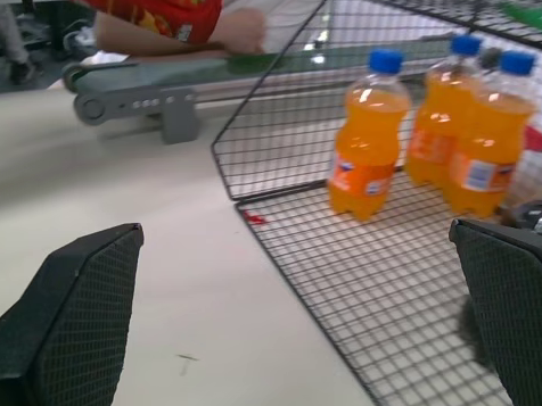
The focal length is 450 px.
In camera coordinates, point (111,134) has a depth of 56 centimeters.
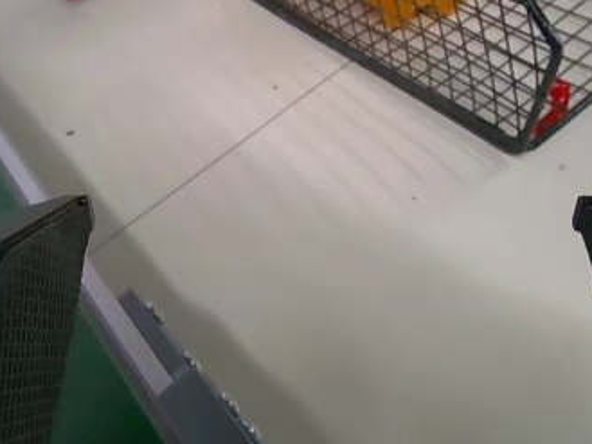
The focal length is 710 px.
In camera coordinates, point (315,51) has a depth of 36 centimeters.
